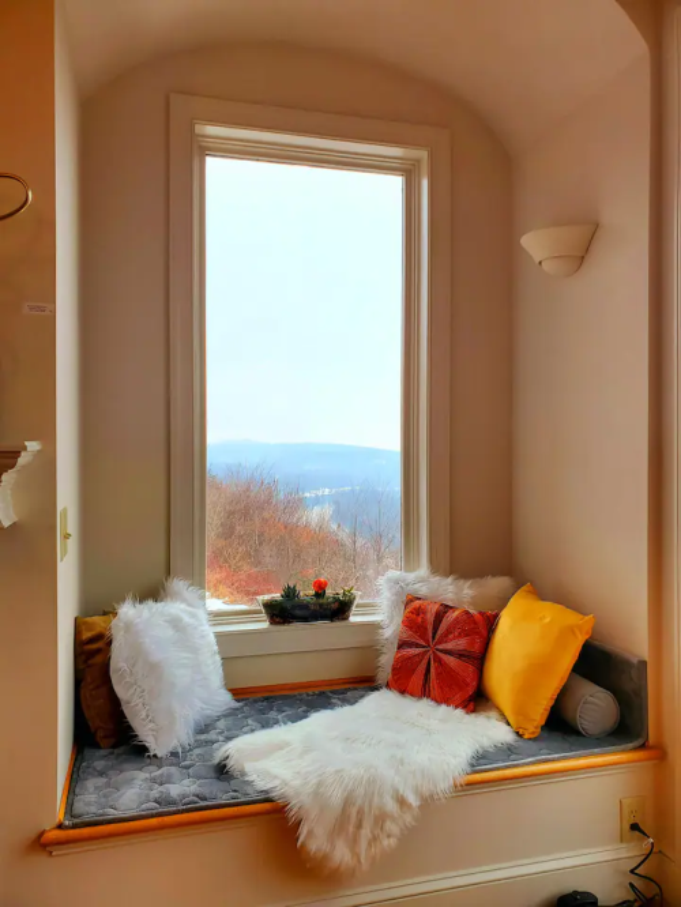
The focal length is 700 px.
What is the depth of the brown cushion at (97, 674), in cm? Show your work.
Opposite edges: (91, 616), (107, 748)
True size ≈ 35.8 cm
Size in the image = √((107 − 91)² + (748 − 616)²) = 133 px
Depth = focal length × true size / size in the image = 700 × 35.8 / 133 = 188.4 cm
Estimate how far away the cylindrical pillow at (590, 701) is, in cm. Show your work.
Opposite edges: (560, 692), (617, 725)
True size ≈ 18.7 cm
Size in the image = √((617 − 560)² + (725 − 692)²) = 66 px
Depth = focal length × true size / size in the image = 700 × 18.7 / 66 = 198.3 cm
